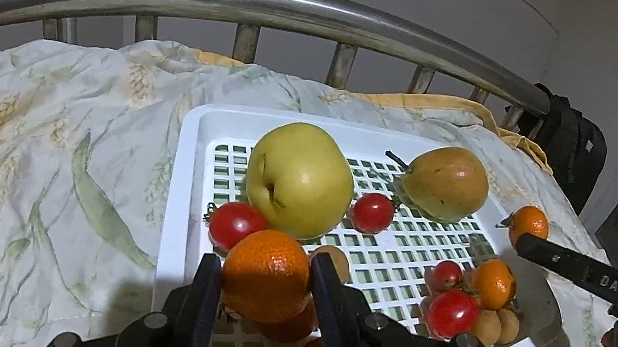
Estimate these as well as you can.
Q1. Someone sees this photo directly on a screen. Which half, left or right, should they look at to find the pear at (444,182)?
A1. Right

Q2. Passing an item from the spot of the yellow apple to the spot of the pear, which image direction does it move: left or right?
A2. Right

